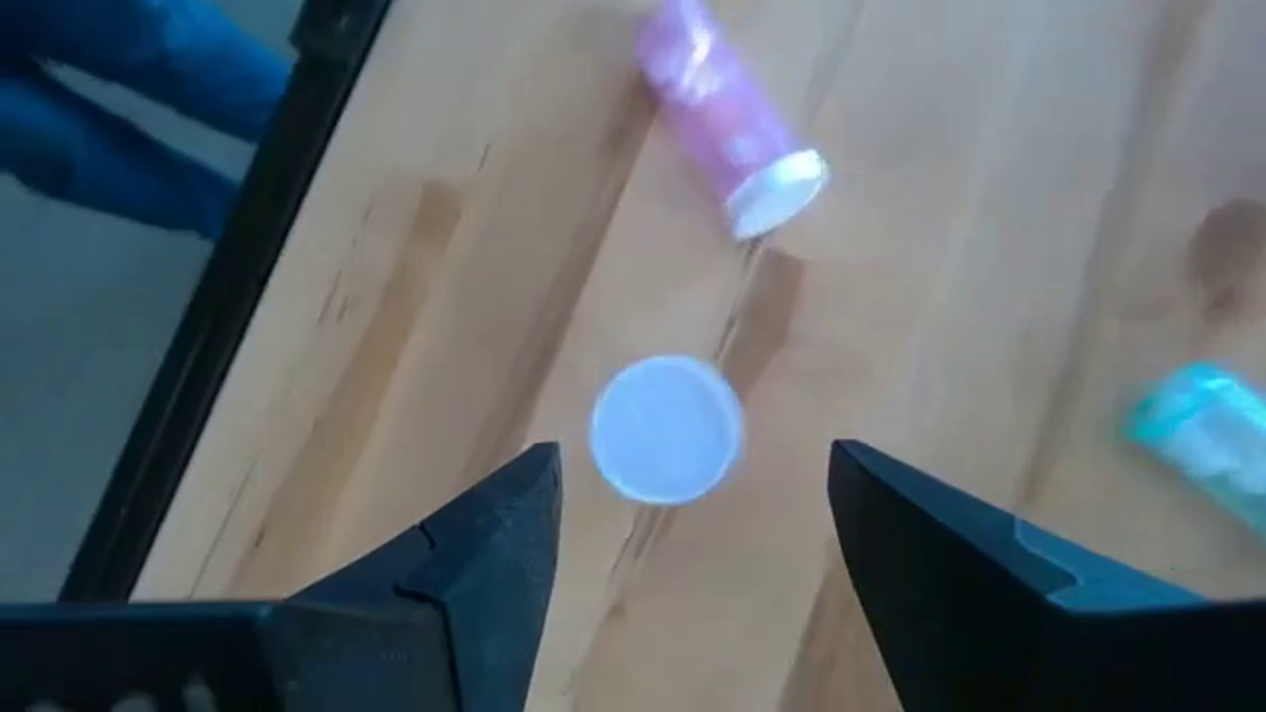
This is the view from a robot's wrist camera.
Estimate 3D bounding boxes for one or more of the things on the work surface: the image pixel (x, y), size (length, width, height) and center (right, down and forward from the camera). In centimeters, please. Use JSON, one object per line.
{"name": "white round cap", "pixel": [770, 196], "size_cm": [2.6, 1.0, 2.5], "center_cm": [3.7, -4.1, 16.7]}

